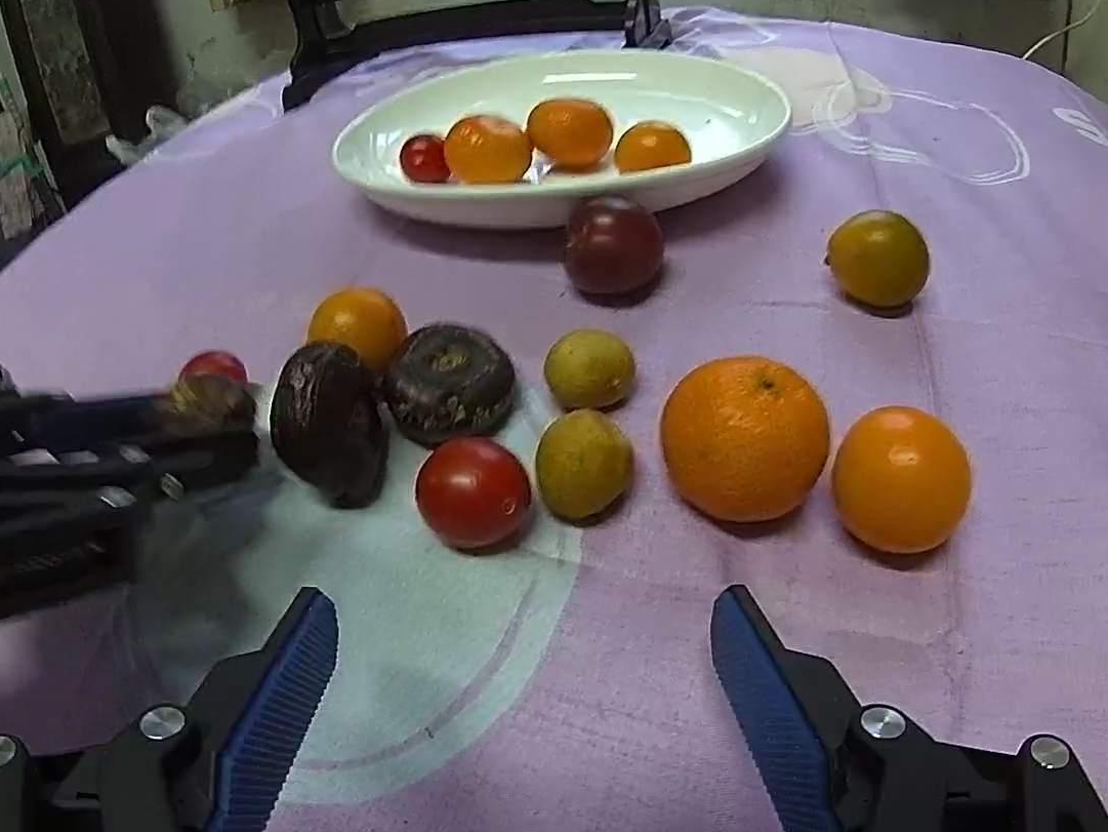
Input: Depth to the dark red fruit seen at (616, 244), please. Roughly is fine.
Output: 222 mm
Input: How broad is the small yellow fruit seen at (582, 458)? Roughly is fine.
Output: 27 mm
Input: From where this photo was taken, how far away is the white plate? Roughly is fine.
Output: 335 mm
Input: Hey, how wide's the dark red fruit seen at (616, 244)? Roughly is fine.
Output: 36 mm
